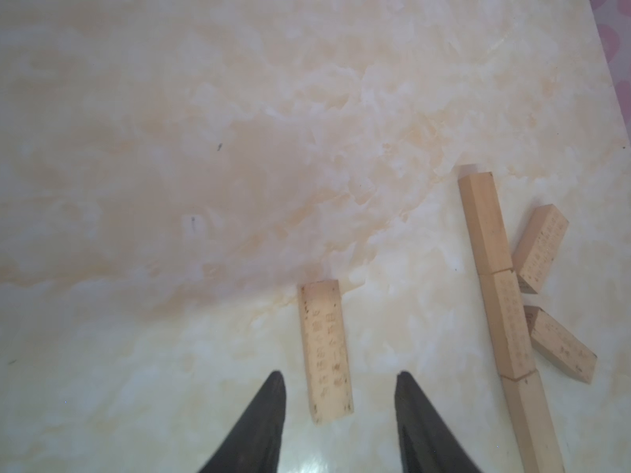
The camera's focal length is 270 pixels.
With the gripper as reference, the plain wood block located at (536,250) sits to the right.
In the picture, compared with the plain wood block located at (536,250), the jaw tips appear lower.
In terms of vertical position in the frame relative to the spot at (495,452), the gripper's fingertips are further up.
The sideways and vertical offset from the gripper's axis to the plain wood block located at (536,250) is 166 mm right and 24 mm down.
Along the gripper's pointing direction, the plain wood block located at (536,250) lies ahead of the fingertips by 132 mm.
